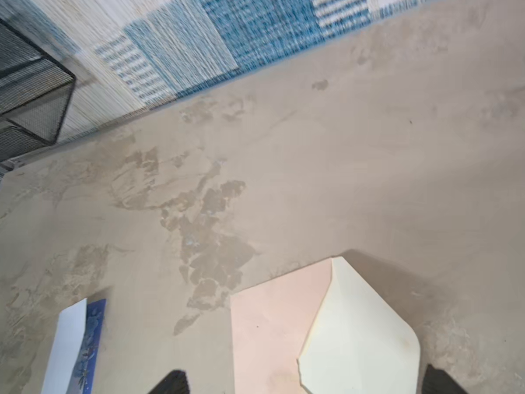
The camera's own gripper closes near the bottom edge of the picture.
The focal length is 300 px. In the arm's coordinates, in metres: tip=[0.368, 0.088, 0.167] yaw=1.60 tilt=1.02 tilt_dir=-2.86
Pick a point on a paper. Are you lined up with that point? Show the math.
Paper: pixel (71, 367)
Spot straight below the gripper: (383, 393)
Gap right in the picture ≈ -0.350 m
Gap up in the picture ≈ 0.029 m
Picture right, in the arm's axes = (cos(yaw), sin(yaw)) = (cos(1.60), sin(1.60)) = (-0.029, 1.000)
Picture up, in the arm's axes = (-sin(yaw), cos(yaw)) = (-1.000, -0.029)
Move = gap right · picture right + gap up · picture up = -0.350 · (-0.029, 1.000) + 0.029 · (-1.000, -0.029) = (-0.019, -0.351) m
Target = tip + move = (0.368, 0.088) + (-0.019, -0.351) = (0.349, -0.263) m
Length of the move = √((-0.019)² + (-0.351)²) = 0.352 m
Lined up (within 0.02 m)? 0.352 ≥ 0.02, so no
